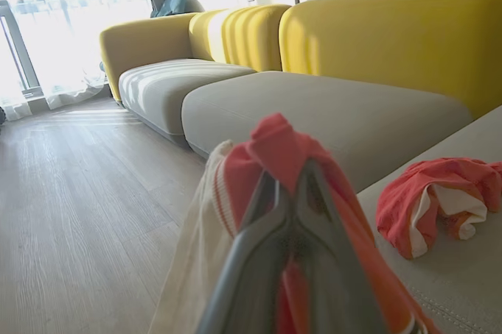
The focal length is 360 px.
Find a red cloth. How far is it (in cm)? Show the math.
Position in the image: (449, 188)
Endpoints: (434, 159), (463, 239)
Size in pixels = √((463 - 434)² + (239 - 159)²) = 85 px
Real size ≈ 12.1 cm
Depth = focal length · real size / size in pixels = 360 · 12.1 / 85 = 51.2 cm
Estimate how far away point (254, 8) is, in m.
2.168
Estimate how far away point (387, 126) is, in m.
0.963
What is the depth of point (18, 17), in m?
3.131
